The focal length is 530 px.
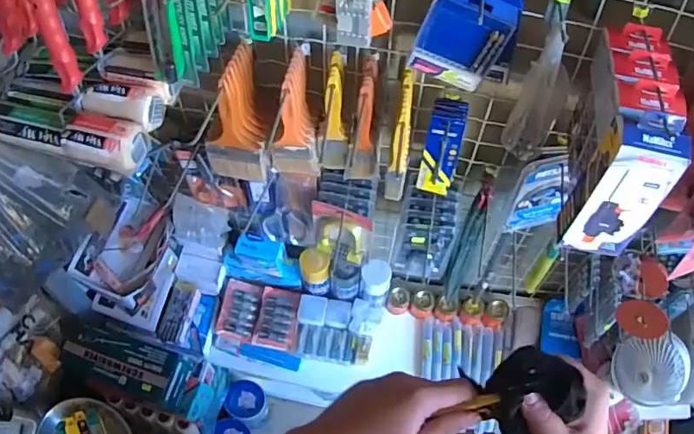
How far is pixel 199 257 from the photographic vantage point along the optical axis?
1287mm

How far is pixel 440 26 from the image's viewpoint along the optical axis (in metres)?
0.604

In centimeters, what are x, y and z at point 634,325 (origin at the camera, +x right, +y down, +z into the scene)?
(54.7, 23.3, 91.1)

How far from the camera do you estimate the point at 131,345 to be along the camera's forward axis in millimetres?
1124

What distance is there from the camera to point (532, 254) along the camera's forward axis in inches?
46.62

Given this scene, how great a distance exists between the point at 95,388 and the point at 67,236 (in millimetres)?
515

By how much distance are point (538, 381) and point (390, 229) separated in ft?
2.675

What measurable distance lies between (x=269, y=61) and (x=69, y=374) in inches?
36.37

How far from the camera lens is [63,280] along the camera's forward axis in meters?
1.112

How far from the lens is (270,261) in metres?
1.209

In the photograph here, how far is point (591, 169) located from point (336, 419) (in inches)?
15.38

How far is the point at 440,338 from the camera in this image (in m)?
1.293

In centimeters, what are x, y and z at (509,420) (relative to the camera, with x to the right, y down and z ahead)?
(12.9, 17.1, 40.0)

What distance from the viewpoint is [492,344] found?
129.3 cm

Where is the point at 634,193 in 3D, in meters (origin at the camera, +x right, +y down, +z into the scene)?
(0.322, -0.014, 0.537)

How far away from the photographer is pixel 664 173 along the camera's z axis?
1.646 ft
